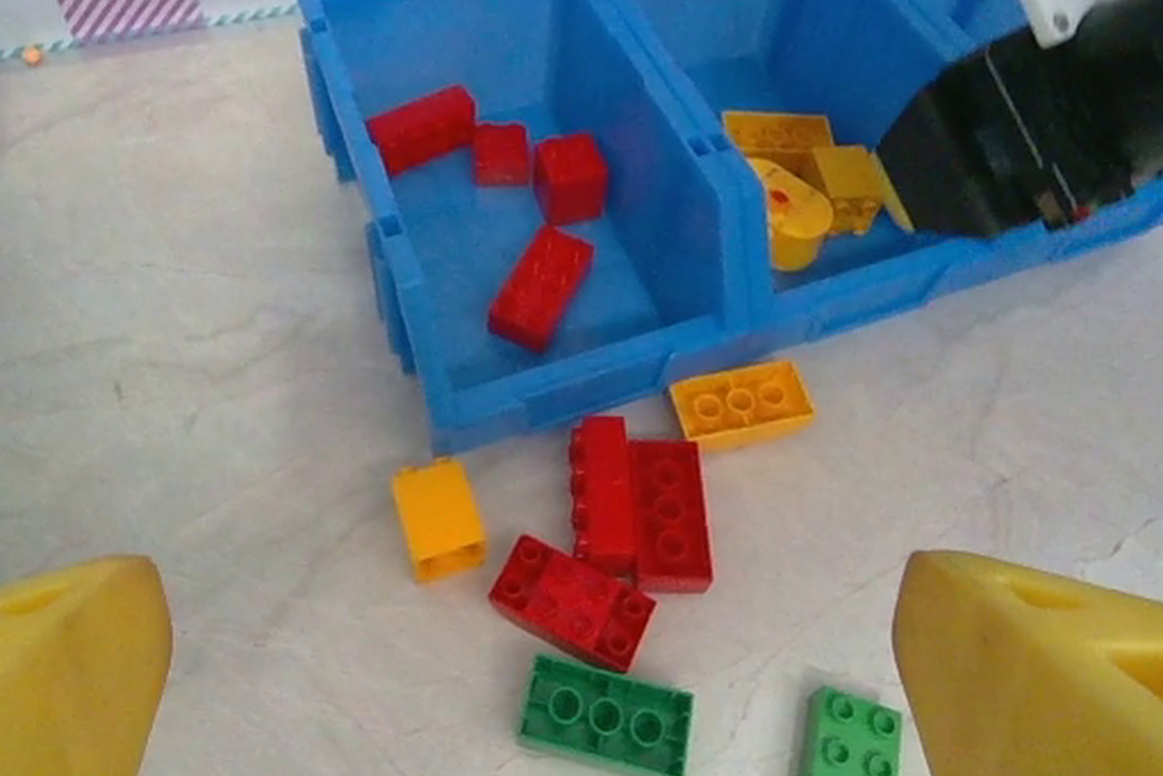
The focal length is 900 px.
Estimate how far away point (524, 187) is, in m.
0.52
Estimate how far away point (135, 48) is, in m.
0.61
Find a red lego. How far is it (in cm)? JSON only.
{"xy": [558, 597], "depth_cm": 36.8}
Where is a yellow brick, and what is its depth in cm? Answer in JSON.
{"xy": [440, 522], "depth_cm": 37.3}
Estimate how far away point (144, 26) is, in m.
0.62
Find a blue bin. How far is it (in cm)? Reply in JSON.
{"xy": [633, 32], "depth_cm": 44.6}
